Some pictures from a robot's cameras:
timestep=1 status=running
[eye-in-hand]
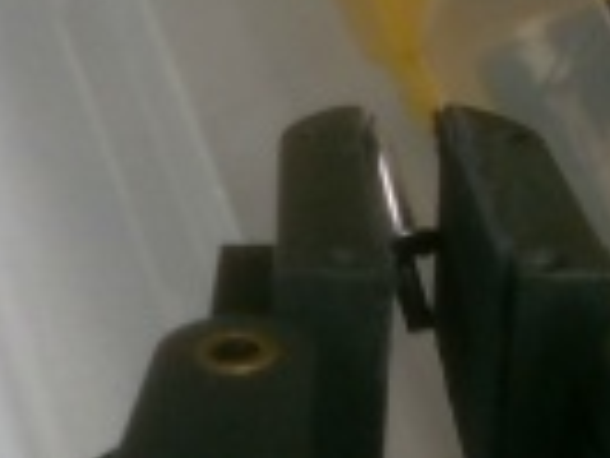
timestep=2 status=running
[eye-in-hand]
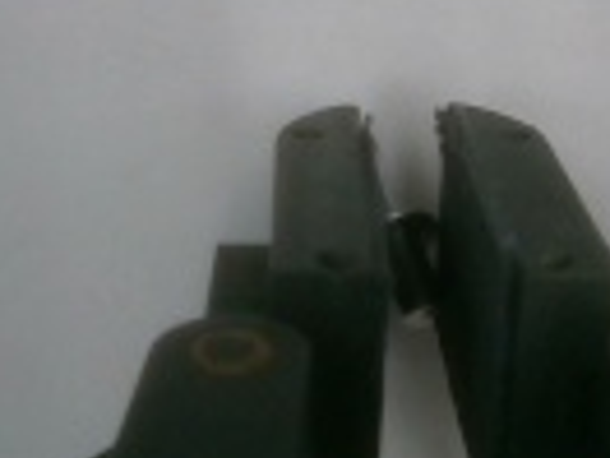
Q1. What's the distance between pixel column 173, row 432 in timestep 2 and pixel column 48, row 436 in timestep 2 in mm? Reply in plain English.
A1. Pixel column 48, row 436 in timestep 2 lies at a distance from pixel column 173, row 432 in timestep 2 of about 34 mm.

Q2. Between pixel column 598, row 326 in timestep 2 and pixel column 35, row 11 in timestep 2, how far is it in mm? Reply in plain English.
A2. From pixel column 35, row 11 in timestep 2 to pixel column 598, row 326 in timestep 2 it is 58 mm.

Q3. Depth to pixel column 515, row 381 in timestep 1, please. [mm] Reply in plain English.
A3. Looking through the camera, pixel column 515, row 381 in timestep 1 is about 79 mm away.

